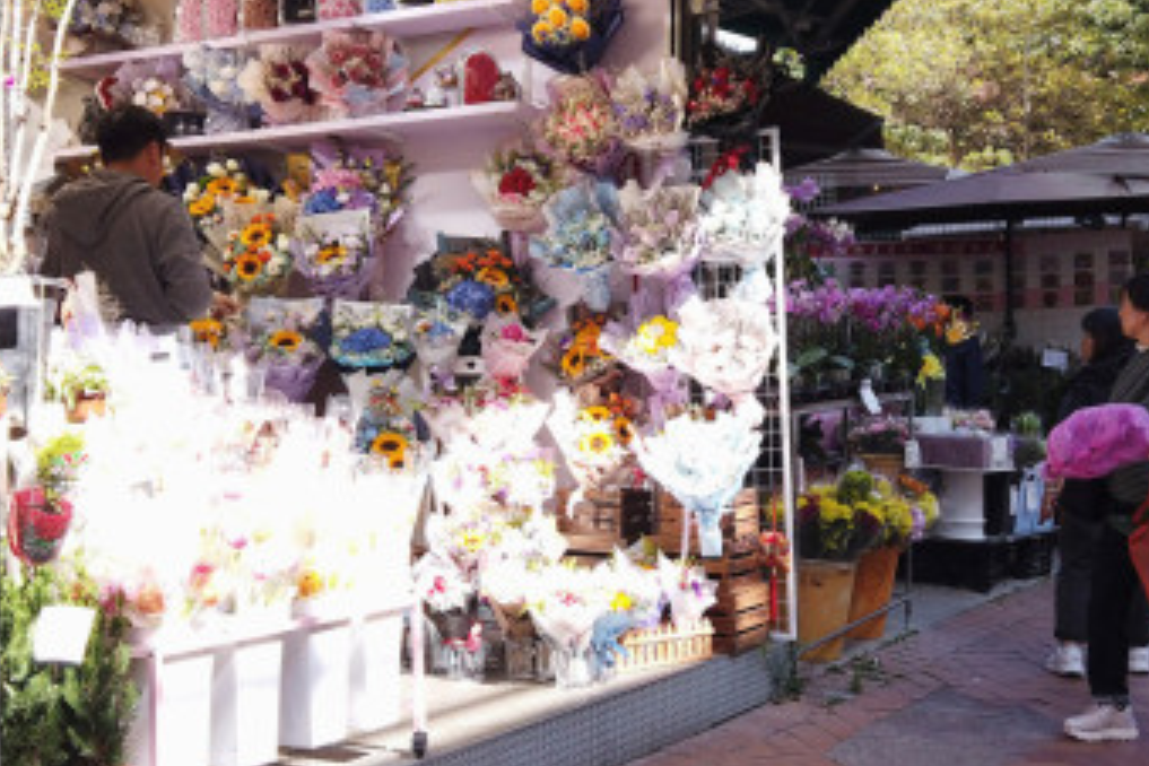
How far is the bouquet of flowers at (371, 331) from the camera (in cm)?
575.8
